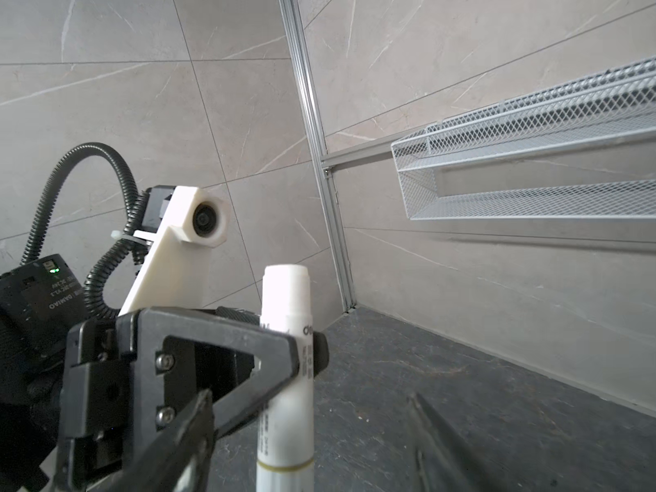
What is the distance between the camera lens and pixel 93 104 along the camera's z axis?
503 millimetres

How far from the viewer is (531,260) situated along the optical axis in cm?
49.2

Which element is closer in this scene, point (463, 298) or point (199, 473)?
point (199, 473)

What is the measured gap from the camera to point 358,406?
513 millimetres

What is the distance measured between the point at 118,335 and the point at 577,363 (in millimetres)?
637

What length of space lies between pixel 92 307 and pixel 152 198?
71 millimetres

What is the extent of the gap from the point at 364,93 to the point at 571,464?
0.69 metres

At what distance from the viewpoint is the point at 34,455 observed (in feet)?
0.55

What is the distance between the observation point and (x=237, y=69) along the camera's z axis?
2.191ft

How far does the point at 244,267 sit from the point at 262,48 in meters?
0.53

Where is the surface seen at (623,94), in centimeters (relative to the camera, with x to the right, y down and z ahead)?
(33.5, -16.1, 34.0)

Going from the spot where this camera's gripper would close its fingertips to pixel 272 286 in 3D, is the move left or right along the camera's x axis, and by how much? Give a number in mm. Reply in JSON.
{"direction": "left", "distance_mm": 19}

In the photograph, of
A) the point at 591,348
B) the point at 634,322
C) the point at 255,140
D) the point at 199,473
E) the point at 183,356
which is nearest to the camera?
the point at 199,473

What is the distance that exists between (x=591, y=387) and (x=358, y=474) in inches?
15.71

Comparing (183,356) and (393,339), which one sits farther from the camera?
(393,339)

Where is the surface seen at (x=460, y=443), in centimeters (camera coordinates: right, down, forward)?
(3.3, 4.6, 7.1)

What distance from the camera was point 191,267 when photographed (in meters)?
0.17

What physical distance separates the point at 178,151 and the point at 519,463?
0.78 m

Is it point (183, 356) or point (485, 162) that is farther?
point (485, 162)

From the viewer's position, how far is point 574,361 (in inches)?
19.16

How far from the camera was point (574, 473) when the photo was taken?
0.36m

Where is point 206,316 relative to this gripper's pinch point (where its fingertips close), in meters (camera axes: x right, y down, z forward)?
(-0.050, -0.019, 0.033)

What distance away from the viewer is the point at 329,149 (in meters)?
0.80

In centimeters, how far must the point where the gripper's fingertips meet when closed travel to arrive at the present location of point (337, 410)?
48.1

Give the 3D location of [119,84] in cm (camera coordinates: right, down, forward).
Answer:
(-42.0, -30.4, 52.7)

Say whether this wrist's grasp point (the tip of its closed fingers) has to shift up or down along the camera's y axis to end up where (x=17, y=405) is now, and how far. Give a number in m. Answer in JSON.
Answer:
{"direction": "down", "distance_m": 0.045}

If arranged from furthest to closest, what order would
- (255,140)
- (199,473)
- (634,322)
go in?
(255,140) > (634,322) > (199,473)
